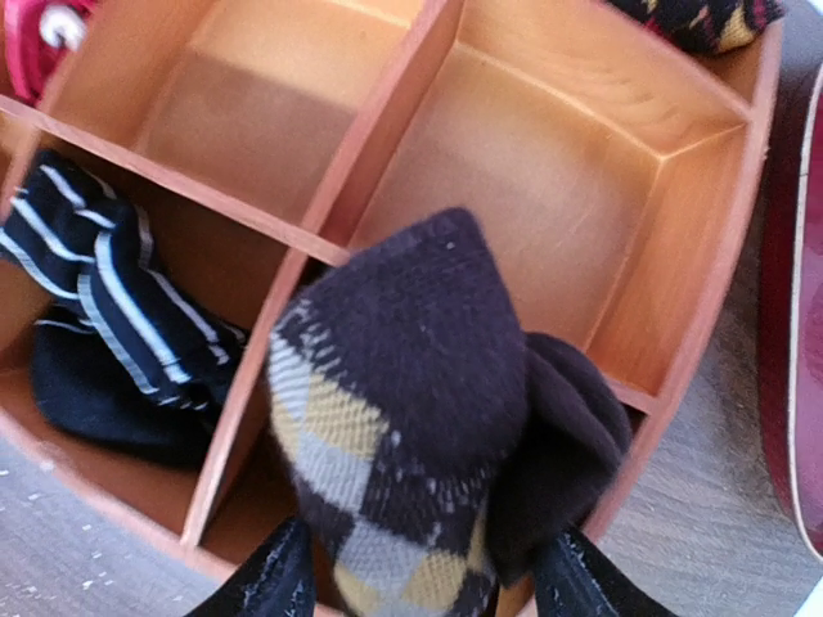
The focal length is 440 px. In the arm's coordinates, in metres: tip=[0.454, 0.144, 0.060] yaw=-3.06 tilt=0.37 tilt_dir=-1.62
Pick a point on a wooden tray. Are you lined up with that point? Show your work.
Wooden tray: at (280, 131)
Spot straight below the gripper: (424, 540)
Error right in the image ≈ -0.042 m
Error up in the image ≈ 0.110 m
Image right, in the arm's axes = (cos(yaw), sin(yaw)) = (cos(-3.06), sin(-3.06)) = (-0.997, -0.082)
Image up, in the arm's axes = (-sin(yaw), cos(yaw)) = (0.082, -0.997)
Move = error right * image right + error up * image up = -0.042 * (-0.997, -0.082) + 0.110 * (0.082, -0.997) = (0.051, -0.106) m
Target = tip + move = (0.454, 0.144) + (0.051, -0.106) = (0.505, 0.038) m
Length of the move = sqrt(0.051^2 + (-0.106)^2) = 0.118 m
Lined up (within 0.02 m)? 0.118 >= 0.02, so no
